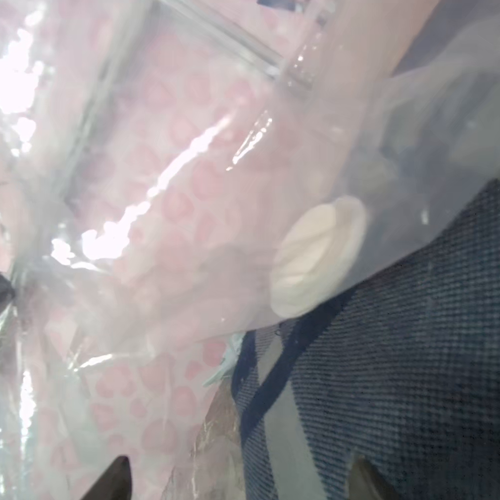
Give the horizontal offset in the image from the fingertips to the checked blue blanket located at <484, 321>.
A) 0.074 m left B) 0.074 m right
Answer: B
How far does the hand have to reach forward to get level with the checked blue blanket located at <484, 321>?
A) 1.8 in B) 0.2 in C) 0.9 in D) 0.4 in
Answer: C
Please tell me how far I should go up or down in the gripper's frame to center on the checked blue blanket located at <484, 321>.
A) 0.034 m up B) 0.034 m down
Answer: A
